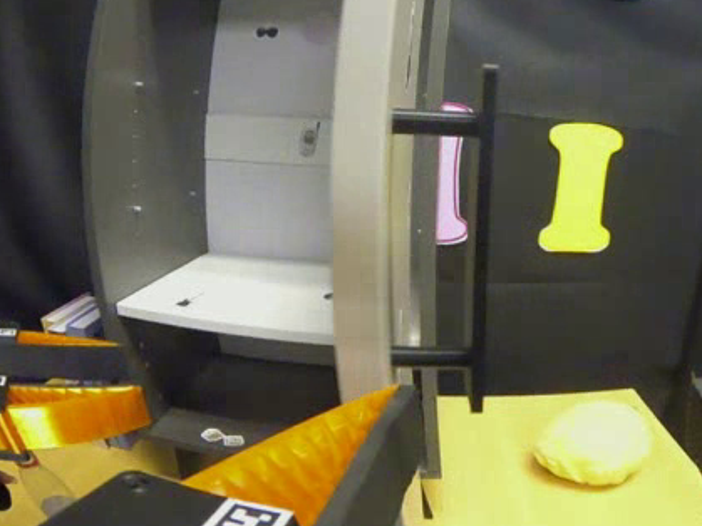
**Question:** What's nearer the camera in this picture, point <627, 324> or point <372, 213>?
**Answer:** point <372, 213>

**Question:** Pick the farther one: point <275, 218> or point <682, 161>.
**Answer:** point <682, 161>

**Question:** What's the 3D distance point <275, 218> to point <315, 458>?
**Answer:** ~68.2 cm

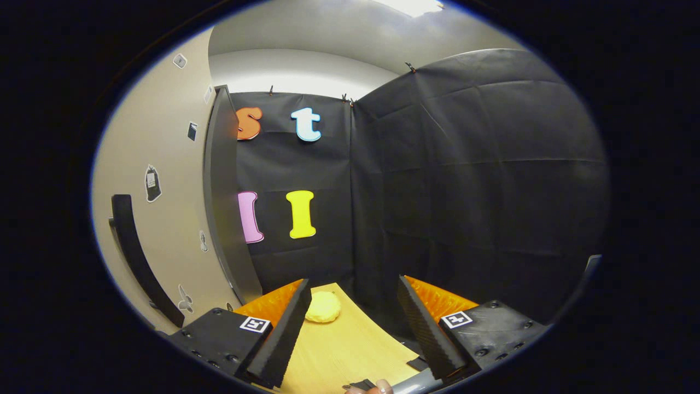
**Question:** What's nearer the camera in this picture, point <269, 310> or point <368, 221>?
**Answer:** point <269, 310>

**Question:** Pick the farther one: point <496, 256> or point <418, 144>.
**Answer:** point <418, 144>

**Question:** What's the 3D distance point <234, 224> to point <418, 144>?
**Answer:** ~81.3 cm

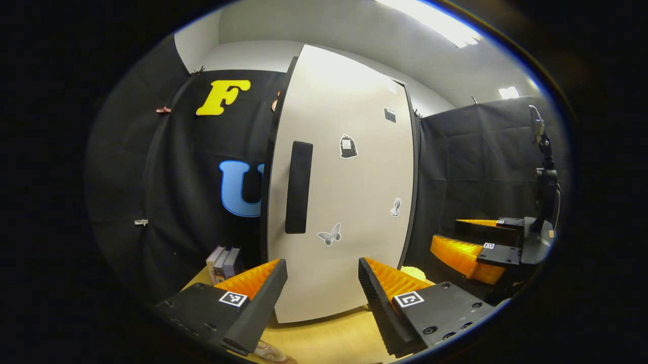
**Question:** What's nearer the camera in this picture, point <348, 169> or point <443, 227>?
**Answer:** point <348, 169>

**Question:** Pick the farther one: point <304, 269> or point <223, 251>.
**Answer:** point <223, 251>

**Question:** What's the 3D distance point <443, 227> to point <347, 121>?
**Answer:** ~109.6 cm

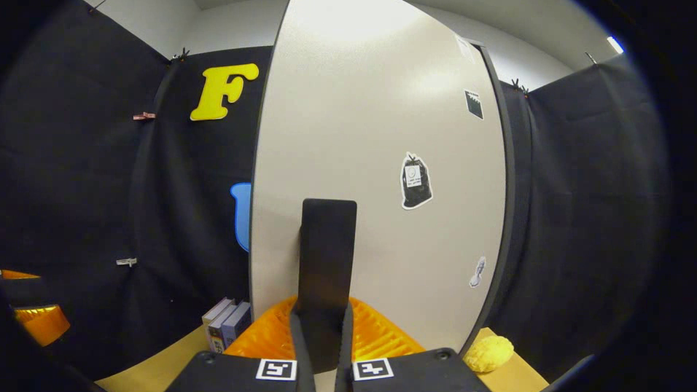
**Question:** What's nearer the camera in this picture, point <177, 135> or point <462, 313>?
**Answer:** point <462, 313>

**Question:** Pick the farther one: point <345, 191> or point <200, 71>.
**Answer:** point <200, 71>

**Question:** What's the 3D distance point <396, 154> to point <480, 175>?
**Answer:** ~14.4 cm

